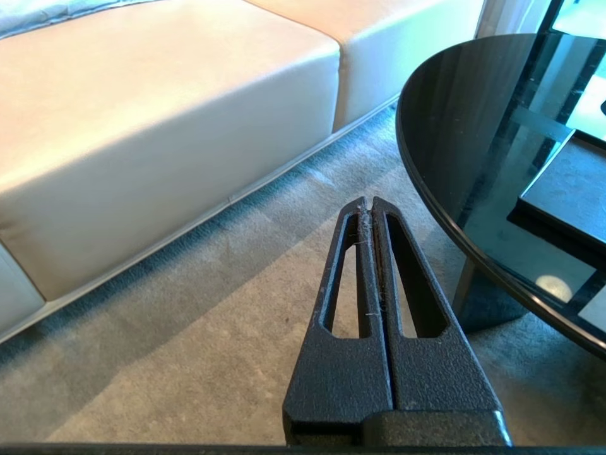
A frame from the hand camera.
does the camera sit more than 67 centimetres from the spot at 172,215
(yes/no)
Yes.
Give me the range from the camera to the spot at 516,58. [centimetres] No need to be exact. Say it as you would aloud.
Eighty-seven centimetres.
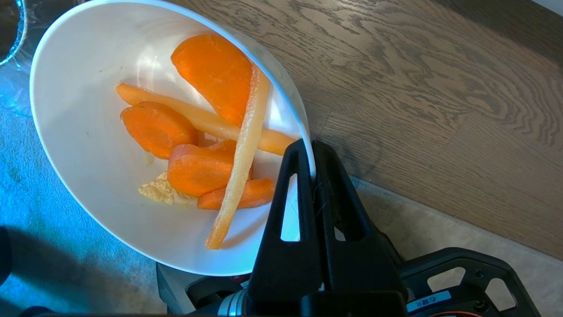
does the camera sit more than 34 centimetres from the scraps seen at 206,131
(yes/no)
No.
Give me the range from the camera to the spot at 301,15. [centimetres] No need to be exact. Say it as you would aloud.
Sixty-one centimetres.
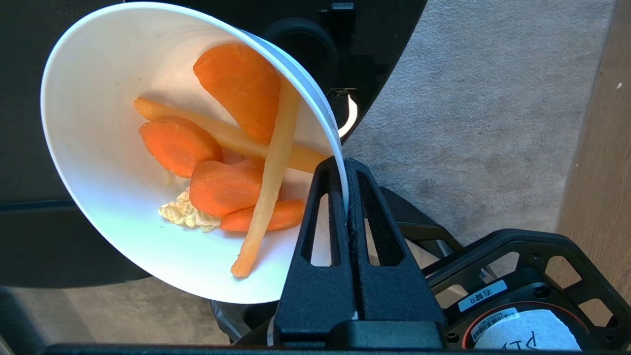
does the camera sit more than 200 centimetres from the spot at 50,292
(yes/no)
No.
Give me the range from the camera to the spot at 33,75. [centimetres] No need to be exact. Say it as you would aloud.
Twenty-six centimetres.
